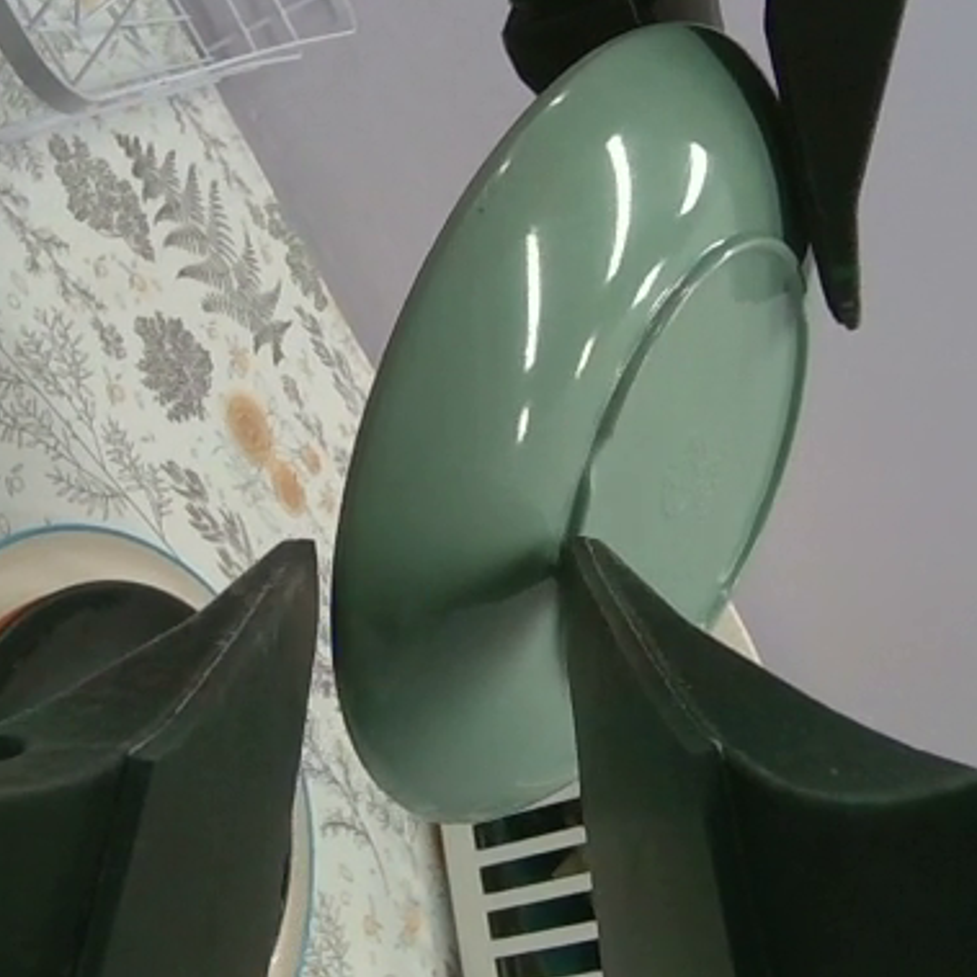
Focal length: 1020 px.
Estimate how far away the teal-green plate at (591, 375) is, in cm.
16.3
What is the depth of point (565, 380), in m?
0.14
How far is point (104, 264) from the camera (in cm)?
48.3
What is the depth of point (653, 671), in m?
0.09
